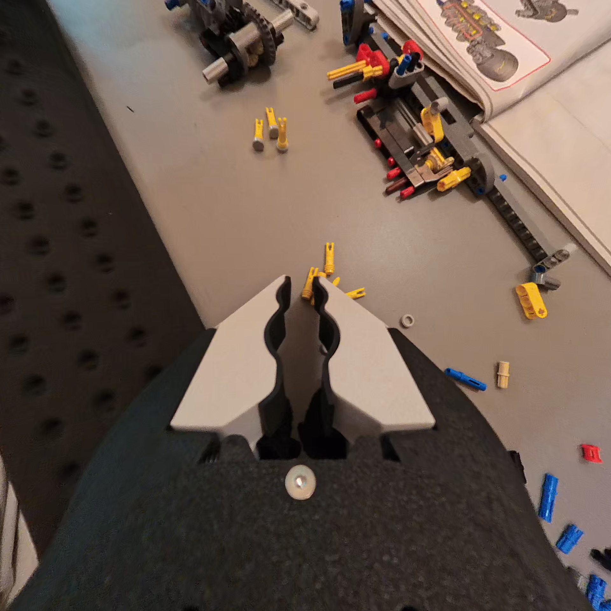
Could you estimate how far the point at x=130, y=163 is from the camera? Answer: 16.2 cm
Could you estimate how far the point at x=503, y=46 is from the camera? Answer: 18.8 cm
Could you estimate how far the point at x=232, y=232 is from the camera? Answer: 16.1 cm
